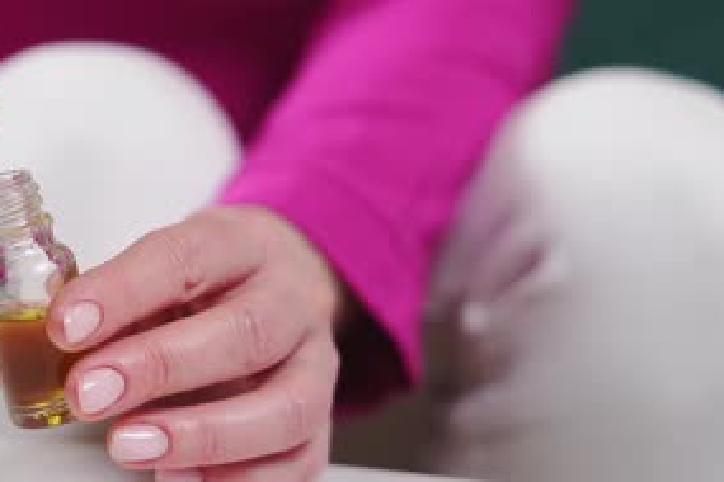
closest to lens, the spot at pixel x=567, y=303 or the small glass bottle at x=21, y=295: the small glass bottle at x=21, y=295
depth to the spot at pixel x=69, y=369: 59.3 centimeters
the spot at pixel x=631, y=110 distance from viewpoint: 69.1 centimeters
distance from the small glass bottle at x=21, y=295 to the spot at pixel x=69, y=369: 2.0 centimeters
Euclidean the spot at pixel x=631, y=110–the spot at pixel x=692, y=221: 4.2 centimeters
measured depth of the spot at pixel x=692, y=221: 66.2 centimeters
